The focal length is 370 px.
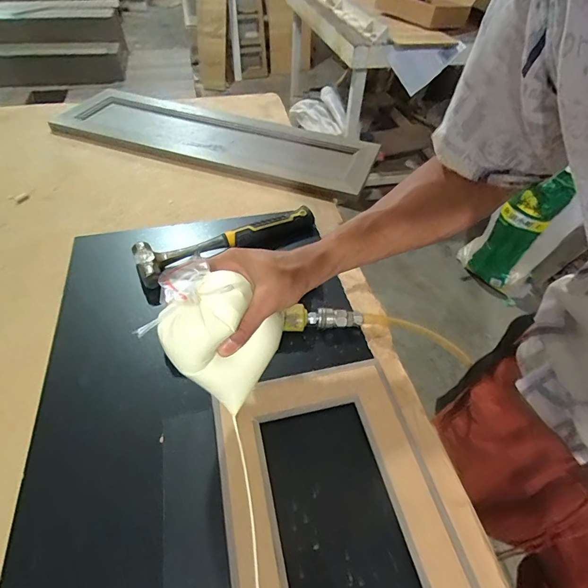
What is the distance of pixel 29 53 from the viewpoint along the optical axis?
2.072m

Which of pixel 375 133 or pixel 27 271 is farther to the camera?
pixel 375 133

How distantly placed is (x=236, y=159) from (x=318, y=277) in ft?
1.543

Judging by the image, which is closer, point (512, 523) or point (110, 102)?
point (512, 523)

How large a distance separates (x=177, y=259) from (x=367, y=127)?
2.486 metres

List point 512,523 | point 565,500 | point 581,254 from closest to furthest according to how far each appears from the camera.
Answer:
point 565,500
point 512,523
point 581,254

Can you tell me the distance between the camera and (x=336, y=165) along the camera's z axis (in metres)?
0.737

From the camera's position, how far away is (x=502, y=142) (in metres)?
0.322

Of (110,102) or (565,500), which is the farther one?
(110,102)

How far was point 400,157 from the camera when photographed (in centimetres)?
236.6

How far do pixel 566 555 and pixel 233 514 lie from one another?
1.257 feet

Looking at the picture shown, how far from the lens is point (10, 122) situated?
2.698 ft

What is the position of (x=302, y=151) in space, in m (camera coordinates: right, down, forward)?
(0.017, -0.293, 0.768)

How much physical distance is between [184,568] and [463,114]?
0.451 metres

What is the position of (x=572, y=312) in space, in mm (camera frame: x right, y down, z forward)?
(283, 19, 381)

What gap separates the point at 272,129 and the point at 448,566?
82.4cm

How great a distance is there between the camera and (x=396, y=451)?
36.9cm

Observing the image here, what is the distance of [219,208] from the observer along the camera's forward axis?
2.157 feet

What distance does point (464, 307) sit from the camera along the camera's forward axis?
65.96 inches

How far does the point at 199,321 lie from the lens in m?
0.293

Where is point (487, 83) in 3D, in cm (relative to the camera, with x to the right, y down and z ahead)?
(15.4, -16.8, 29.9)

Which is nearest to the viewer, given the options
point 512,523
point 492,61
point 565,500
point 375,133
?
point 492,61

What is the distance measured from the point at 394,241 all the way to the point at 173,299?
0.228m
